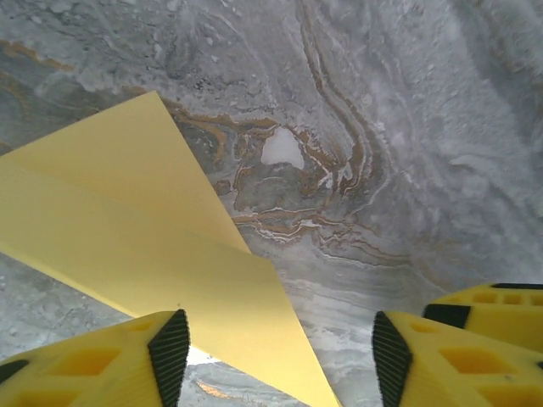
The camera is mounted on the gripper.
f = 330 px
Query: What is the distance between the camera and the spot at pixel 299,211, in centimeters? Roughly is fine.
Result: 16 centimeters
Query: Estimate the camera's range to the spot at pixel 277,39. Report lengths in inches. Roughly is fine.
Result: 6 inches
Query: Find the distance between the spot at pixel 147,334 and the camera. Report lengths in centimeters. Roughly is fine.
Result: 7 centimeters
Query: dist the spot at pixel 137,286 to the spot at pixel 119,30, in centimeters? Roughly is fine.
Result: 10 centimeters
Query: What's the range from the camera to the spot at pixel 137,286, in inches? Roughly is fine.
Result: 5 inches
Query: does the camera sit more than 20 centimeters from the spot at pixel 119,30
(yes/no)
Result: No
